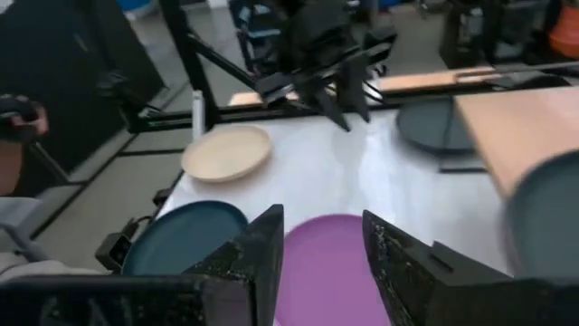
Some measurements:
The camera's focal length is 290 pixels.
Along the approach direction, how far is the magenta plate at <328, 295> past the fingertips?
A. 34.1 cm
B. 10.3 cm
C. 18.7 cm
C. 18.7 cm
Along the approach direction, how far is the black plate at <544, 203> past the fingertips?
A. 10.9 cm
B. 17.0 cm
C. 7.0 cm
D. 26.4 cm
A. 10.9 cm
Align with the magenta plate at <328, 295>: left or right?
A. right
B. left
A. right
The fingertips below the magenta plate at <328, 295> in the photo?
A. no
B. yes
A. no
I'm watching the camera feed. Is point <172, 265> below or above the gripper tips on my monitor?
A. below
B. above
A. below
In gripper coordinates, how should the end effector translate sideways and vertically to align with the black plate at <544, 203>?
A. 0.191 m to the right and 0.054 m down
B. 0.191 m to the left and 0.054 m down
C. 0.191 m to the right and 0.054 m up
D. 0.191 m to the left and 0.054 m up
A. 0.191 m to the right and 0.054 m down
